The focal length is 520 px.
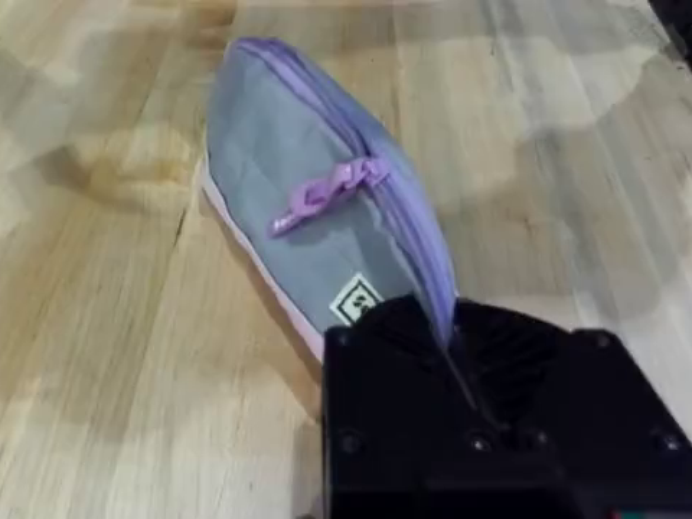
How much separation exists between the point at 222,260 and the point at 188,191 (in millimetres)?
59

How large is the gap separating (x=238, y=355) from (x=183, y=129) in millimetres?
176

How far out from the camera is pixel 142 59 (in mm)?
396

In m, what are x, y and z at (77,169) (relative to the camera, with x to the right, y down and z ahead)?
(-0.171, -0.057, 0.323)

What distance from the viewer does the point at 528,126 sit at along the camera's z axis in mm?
391

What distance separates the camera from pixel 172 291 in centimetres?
27.8

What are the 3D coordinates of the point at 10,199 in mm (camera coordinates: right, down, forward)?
(-202, -36, 304)

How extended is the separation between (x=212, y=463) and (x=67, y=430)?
0.225 ft

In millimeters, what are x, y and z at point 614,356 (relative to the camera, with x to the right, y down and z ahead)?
(76, 27, 153)

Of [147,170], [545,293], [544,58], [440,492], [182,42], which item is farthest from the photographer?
[544,58]

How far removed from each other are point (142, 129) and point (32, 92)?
9.1 centimetres

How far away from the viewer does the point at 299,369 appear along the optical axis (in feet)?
0.851

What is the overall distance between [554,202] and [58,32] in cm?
39.6

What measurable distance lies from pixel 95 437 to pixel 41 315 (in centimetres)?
7.6

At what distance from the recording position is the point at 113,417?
9.28 inches

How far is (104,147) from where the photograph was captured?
13.27 inches

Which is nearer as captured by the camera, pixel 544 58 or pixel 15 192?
pixel 15 192

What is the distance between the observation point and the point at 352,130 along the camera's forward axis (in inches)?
8.09

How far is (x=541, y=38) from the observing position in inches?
18.28

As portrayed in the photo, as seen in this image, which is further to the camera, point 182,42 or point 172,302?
point 182,42

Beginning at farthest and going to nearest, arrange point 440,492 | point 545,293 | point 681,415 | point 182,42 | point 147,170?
point 182,42 → point 147,170 → point 545,293 → point 681,415 → point 440,492

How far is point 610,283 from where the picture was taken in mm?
312

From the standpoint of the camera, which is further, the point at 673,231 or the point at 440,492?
the point at 673,231
